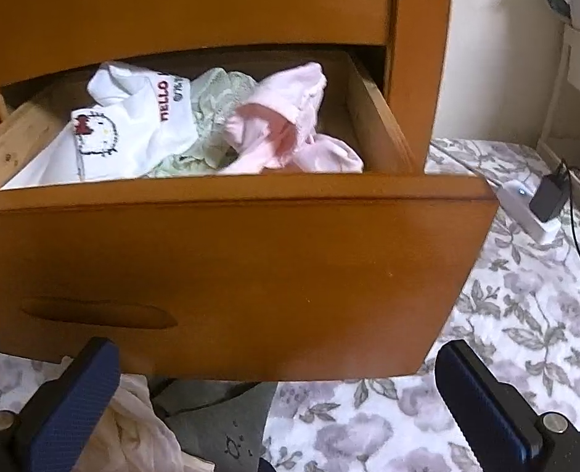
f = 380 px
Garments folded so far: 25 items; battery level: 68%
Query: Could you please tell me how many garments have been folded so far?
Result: 25 items
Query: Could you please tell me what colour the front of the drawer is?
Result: Orange-brown
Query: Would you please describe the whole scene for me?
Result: An open wooden drawer holds several pieces of fabric, including a white one with printed lettering. Below it, more fabric lies on a floor with a floral pattern. Two dark gripper fingers reach in from the lower corners, and a pale device with a black plug sits on the right.
Query: How far does the grey garment located at <225, 435> sit from pixel <140, 100> (mm)? No need to be exact.
Result: Roughly 287 mm.
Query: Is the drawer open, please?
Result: Yes, the drawer is open.
